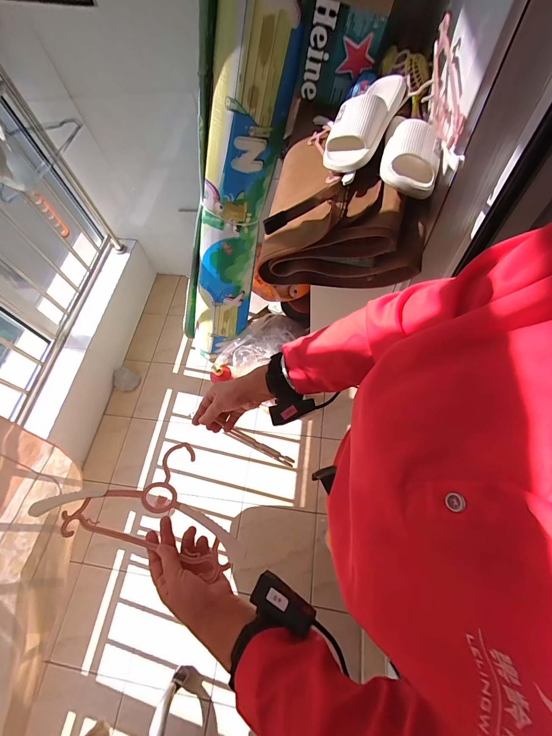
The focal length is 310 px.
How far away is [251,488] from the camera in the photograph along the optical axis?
4.178 ft

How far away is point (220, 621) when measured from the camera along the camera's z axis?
1.141 feet

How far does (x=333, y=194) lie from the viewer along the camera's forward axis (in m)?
0.620

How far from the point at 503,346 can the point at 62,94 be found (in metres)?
1.523

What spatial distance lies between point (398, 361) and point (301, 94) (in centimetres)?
85.0

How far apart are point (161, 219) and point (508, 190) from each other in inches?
52.87

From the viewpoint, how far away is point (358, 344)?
0.365m

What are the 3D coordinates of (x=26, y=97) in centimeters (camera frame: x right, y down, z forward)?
(-84.0, -91.3, 103.8)

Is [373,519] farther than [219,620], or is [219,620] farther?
[219,620]

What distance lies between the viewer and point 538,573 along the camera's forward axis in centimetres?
15.7

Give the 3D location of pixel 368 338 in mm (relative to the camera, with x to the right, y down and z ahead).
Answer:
(104, -33, 345)

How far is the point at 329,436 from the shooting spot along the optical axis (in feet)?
4.417

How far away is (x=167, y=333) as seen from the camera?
63.88 inches

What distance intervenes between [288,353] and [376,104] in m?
0.508

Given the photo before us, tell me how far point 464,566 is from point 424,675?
0.065m

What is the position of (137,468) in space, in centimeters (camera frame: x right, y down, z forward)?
(-61.4, 44.3, 136.1)

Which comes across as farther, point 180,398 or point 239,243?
point 180,398

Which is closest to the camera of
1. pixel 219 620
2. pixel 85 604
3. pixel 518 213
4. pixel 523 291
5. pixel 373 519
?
pixel 523 291

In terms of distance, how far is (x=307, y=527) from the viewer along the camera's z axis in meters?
1.209

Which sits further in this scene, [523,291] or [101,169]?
[101,169]

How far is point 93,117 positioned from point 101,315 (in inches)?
30.05

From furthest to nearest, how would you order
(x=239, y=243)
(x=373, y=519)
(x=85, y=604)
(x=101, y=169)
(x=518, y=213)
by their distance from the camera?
(x=101, y=169) > (x=85, y=604) > (x=239, y=243) > (x=518, y=213) > (x=373, y=519)

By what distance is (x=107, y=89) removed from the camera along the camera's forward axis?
1.063 metres
